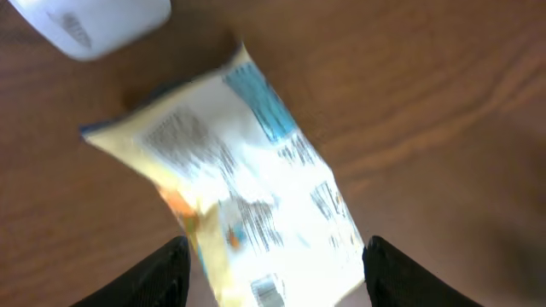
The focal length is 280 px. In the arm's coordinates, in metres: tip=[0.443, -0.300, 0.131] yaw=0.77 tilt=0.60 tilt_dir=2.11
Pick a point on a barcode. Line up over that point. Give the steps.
Barcode: at (179, 140)
Where the gripper would land: (251, 219)
Gap right in the image: about -0.048 m
Gap up in the image: about 0.052 m
Image right, in the arm's axes = (cos(yaw), sin(yaw)) = (cos(0.77), sin(0.77)) = (0.718, 0.696)
Image up, in the arm's axes = (-sin(yaw), cos(yaw)) = (-0.696, 0.718)
Move = gap right * image right + gap up * image up = -0.048 * (0.718, 0.696) + 0.052 * (-0.696, 0.718) = (-0.071, 0.004) m
Goal = tip + move = (0.443, -0.300) + (-0.071, 0.004) = (0.372, -0.296) m
Distance to move = sqrt((-0.071)^2 + 0.004^2) = 0.071 m
Lined up to begin with (within 0.02 m)? 0.071 >= 0.02, so no
